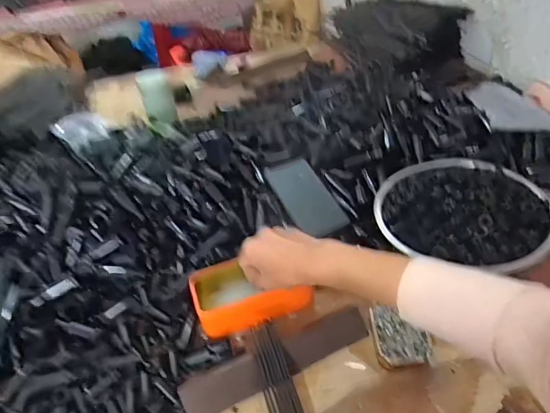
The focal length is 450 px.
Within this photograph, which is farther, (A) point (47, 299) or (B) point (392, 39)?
(B) point (392, 39)

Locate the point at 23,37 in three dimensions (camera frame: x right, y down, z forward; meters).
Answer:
(-1.082, -0.734, 2.038)

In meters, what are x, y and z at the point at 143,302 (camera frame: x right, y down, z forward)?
(-0.165, 0.121, 0.593)

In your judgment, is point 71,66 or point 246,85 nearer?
point 246,85

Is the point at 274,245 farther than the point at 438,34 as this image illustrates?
No

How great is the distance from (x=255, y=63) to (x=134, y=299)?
80.0cm

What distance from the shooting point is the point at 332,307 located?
0.578m

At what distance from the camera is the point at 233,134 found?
2.833 feet

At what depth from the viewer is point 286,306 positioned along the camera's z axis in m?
0.546

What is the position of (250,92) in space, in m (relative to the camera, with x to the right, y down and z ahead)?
(-0.053, -0.265, 1.058)

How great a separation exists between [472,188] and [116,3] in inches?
78.40

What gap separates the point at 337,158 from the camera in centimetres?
72.5

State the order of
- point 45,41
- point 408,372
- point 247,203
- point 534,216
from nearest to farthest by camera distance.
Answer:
point 408,372 → point 534,216 → point 247,203 → point 45,41

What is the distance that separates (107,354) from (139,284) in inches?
4.06

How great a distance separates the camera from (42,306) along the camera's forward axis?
0.595 m

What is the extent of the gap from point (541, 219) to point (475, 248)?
9.4cm

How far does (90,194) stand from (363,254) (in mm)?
443

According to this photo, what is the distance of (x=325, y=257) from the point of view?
0.473 meters

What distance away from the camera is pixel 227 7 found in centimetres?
206.1

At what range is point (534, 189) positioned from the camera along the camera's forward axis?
0.583 m

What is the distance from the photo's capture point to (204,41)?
72.85 inches

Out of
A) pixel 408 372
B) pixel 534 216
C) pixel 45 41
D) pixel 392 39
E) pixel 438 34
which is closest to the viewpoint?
pixel 408 372

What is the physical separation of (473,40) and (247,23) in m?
1.274
